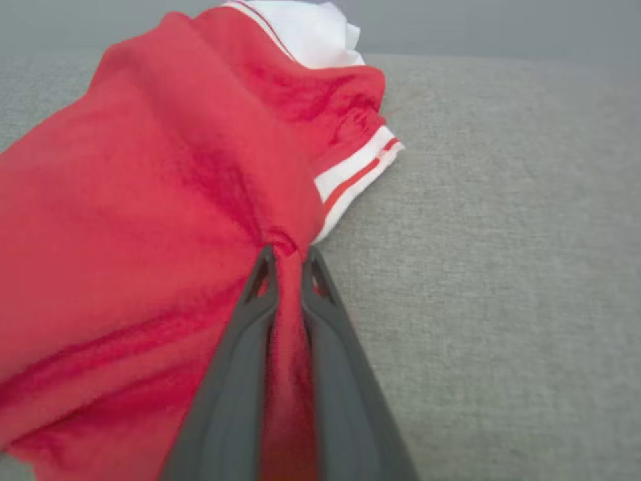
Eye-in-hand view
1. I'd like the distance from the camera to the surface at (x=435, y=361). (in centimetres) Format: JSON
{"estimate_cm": 12.4}
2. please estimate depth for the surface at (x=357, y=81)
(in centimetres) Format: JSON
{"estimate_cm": 17.0}
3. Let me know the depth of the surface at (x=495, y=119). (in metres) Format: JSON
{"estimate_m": 0.180}
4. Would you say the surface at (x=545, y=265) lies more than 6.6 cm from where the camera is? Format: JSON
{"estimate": true}
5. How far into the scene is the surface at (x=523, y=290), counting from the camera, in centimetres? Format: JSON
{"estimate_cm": 13.8}
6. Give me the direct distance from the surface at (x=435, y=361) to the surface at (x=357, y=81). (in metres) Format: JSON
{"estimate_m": 0.137}
